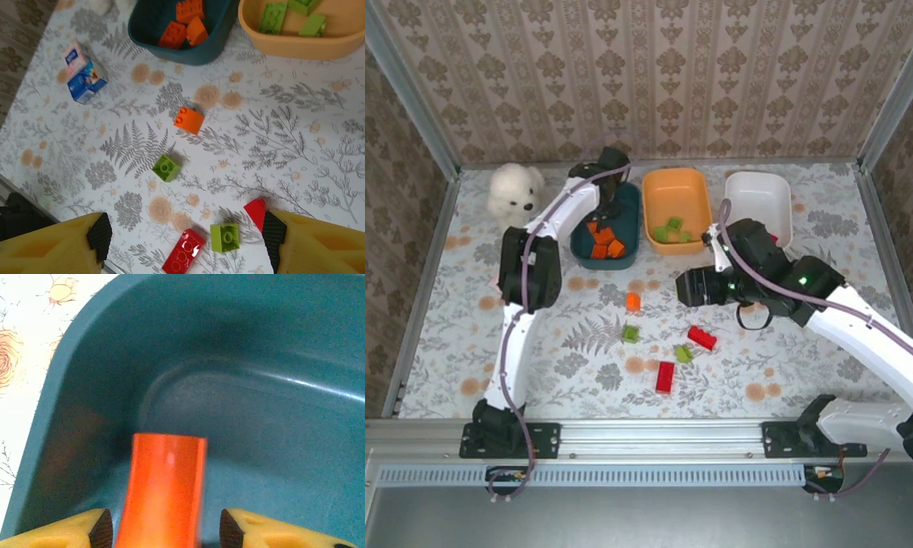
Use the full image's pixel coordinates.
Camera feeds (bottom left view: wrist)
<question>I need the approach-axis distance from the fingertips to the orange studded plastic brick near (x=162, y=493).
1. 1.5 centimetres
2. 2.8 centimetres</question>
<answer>1</answer>
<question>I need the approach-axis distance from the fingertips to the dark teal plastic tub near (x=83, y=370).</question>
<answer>0.5 centimetres</answer>
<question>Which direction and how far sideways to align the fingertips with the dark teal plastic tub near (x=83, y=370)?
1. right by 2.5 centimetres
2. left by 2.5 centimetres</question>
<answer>2</answer>
